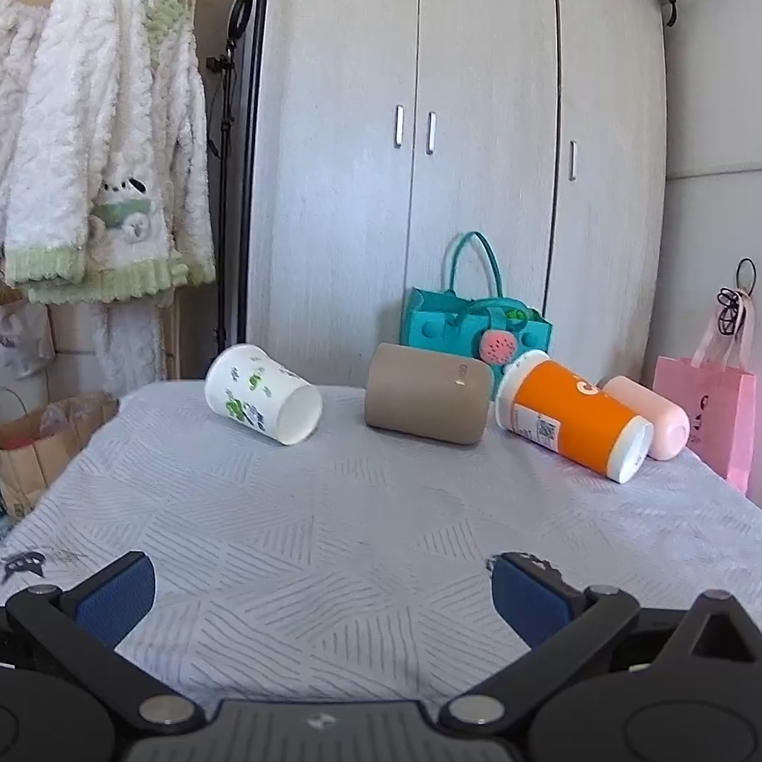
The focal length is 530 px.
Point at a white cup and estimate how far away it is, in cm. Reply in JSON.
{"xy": [263, 403], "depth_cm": 41.5}
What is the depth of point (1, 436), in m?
1.02
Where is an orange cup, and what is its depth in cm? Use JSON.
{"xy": [569, 421], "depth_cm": 41.8}
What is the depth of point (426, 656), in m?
0.22
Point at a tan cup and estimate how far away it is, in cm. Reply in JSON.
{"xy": [425, 401], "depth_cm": 43.5}
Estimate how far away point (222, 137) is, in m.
1.20
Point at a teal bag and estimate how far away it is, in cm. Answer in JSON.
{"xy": [473, 330], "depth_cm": 95.6}
